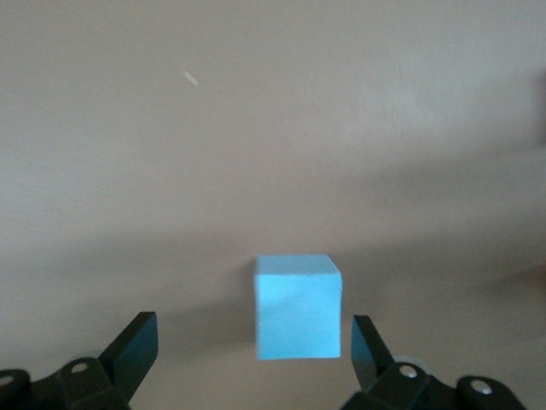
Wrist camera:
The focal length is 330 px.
* **viewer distance to the matte sky-blue cube @ column 298, row 306:** 22.8cm
* **lens-to-point at column 348, row 375 distance:** 29.5cm
* **the point at column 349, row 167 depth from viewpoint:** 28.2cm
* **farther of the point at column 432, row 397 and the point at column 409, row 42:** the point at column 409, row 42
* **estimated depth of the point at column 222, row 85:** 27.3cm
